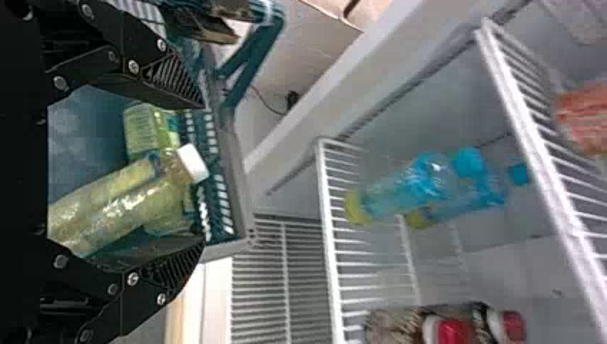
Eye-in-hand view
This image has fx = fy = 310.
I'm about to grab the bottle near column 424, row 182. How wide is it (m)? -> 0.051
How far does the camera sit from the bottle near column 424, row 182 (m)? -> 0.376
